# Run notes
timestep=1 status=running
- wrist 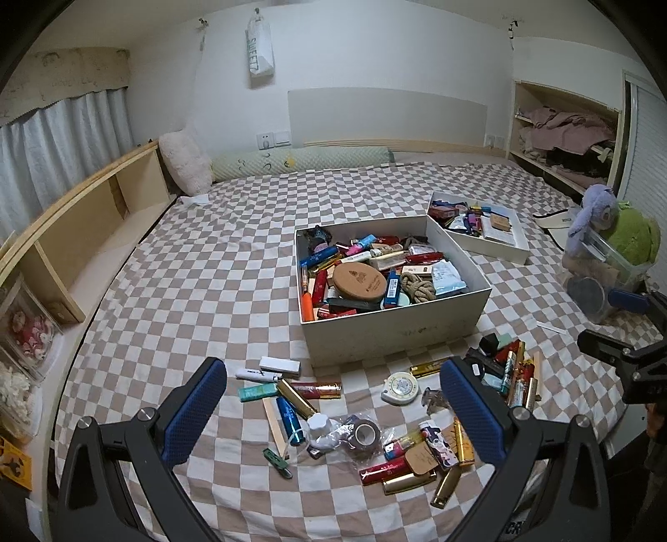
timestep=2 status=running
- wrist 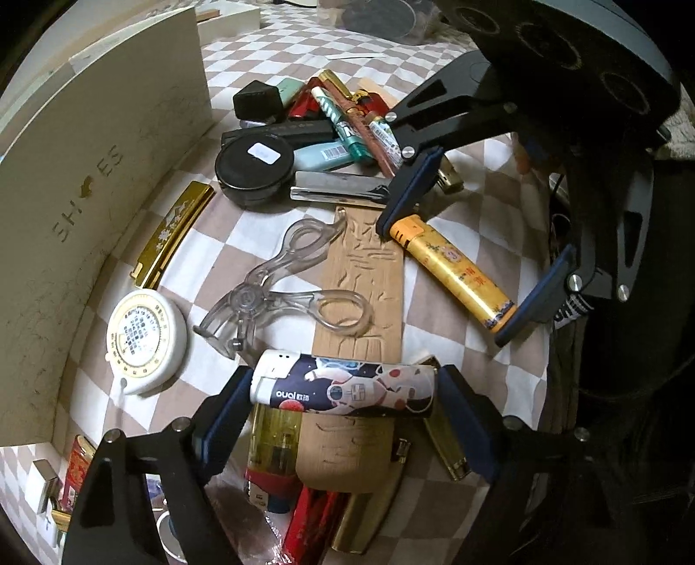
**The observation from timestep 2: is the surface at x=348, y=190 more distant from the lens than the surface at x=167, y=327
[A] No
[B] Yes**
[B]

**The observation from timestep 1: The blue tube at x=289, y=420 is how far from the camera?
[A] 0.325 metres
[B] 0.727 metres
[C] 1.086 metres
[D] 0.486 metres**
[A]

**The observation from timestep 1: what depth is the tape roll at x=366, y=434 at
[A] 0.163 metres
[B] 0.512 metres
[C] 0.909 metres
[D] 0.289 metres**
[D]

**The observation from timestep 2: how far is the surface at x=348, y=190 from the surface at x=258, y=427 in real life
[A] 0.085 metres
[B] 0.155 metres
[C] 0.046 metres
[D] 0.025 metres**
[B]

